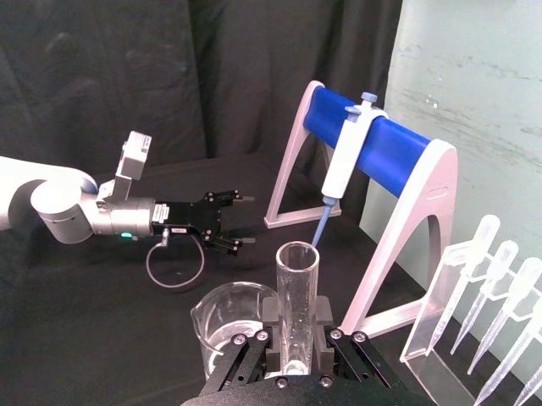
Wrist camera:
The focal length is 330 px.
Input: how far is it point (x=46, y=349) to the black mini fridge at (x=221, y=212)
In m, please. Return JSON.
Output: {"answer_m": null}
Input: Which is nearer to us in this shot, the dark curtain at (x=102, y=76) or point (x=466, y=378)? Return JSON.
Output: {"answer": "point (x=466, y=378)"}
